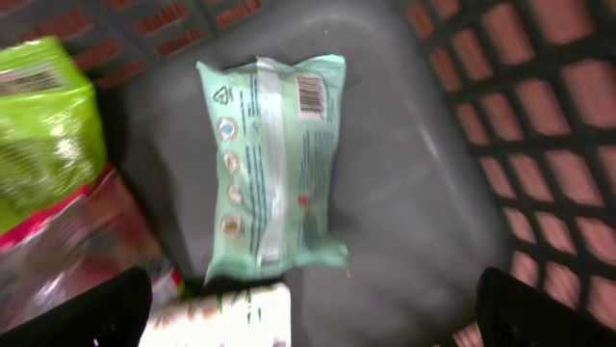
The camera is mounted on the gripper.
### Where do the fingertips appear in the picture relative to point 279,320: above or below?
above

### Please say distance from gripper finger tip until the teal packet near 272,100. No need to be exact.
10 cm

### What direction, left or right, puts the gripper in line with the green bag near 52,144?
left

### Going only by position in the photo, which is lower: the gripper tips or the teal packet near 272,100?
the gripper tips

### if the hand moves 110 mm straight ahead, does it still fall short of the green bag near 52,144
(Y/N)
N

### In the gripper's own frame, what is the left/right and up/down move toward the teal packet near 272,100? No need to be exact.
left by 2 cm; up by 3 cm

